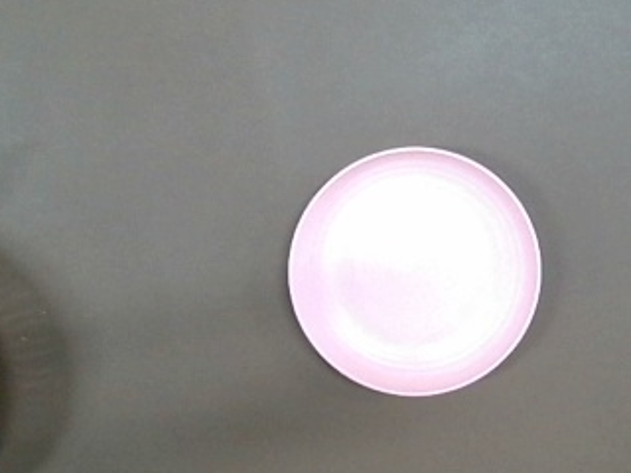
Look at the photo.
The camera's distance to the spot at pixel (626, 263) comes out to 59 cm.
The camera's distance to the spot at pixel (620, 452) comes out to 61 cm.
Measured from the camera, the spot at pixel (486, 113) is 59 cm away.
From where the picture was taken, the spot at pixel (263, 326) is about 63 cm away.
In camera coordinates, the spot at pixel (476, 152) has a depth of 60 cm.
